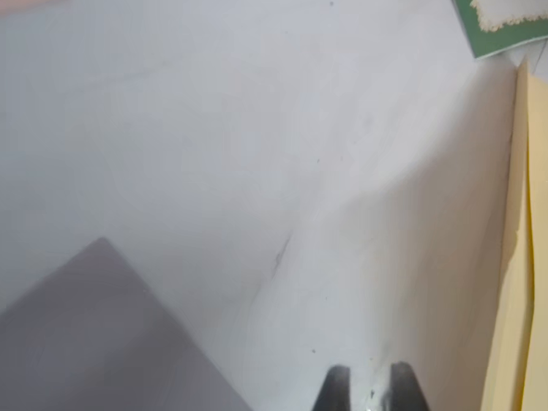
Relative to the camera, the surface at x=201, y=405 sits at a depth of 139 millimetres.
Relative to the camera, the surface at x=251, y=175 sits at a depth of 148 millimetres.
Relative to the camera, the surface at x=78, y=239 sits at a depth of 136 millimetres.
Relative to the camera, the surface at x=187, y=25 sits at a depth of 148 millimetres.
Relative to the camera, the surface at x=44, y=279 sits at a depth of 134 millimetres.
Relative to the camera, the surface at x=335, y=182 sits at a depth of 155 millimetres.
